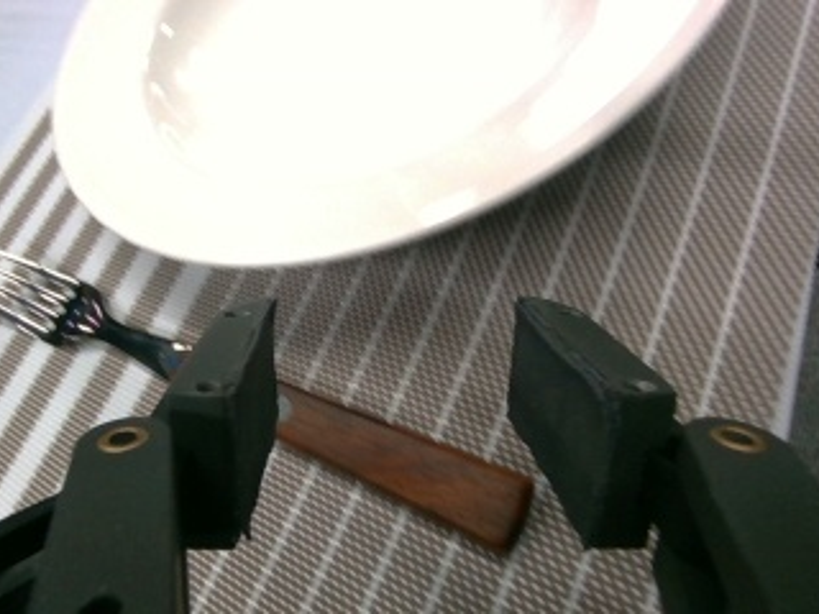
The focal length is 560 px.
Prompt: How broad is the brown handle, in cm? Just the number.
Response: 1.4

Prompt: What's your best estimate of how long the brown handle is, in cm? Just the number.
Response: 6.1

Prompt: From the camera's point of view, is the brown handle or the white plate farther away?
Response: white plate

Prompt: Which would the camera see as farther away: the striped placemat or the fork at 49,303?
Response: fork

